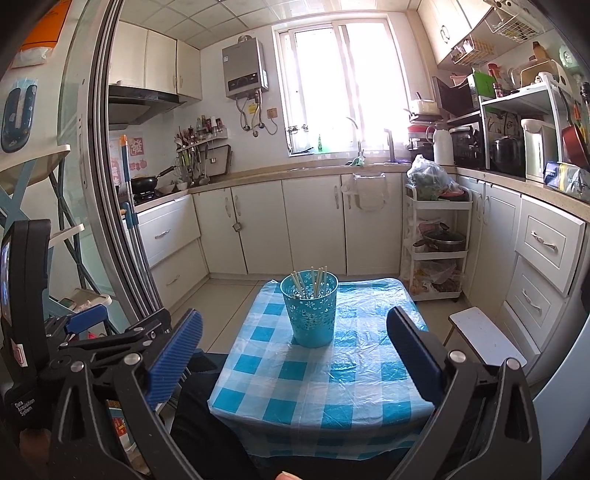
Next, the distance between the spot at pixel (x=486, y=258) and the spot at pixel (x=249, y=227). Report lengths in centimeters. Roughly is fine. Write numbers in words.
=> one hundred forty-six centimetres
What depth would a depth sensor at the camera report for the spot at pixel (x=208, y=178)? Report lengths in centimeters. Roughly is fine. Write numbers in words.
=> one hundred seventy-seven centimetres
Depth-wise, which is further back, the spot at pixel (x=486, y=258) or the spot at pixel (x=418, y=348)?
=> the spot at pixel (x=486, y=258)
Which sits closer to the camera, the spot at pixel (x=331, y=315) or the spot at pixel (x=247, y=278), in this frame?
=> the spot at pixel (x=331, y=315)
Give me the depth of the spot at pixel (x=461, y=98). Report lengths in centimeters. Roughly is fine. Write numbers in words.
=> one hundred centimetres
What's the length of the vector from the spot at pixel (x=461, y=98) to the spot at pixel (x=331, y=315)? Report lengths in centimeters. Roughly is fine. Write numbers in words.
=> one hundred seventy centimetres
